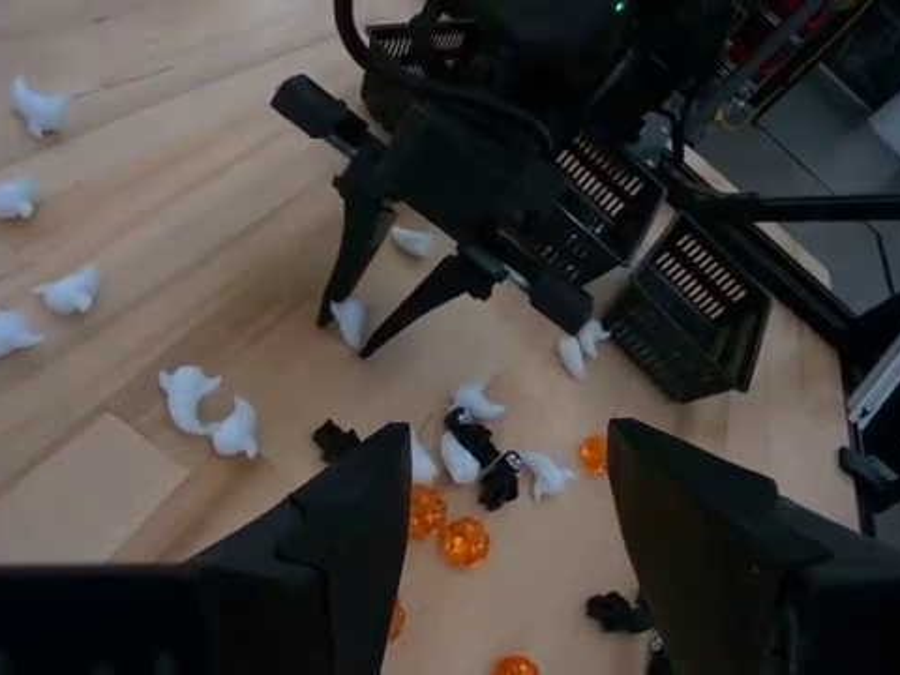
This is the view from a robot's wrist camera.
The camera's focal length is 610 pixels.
Operator: If the robot finishes with the orange trinket at (465, 535) and moves on to the small white ghost at (6, 334), is its sideways motion in the image to the right or left?
A: right
B: left
Robot: B
Operator: If the small white ghost at (6, 334) must end up exactly halfway across the photo, which way does it travel, right or left?
A: right
B: left
Robot: A
Operator: A graduated filter darkens the photo progressively toward its bottom edge. Which of the orange trinket at (465, 535) or the small white ghost at (6, 334) gets darkened more?
A: the small white ghost
B: the orange trinket
Robot: B
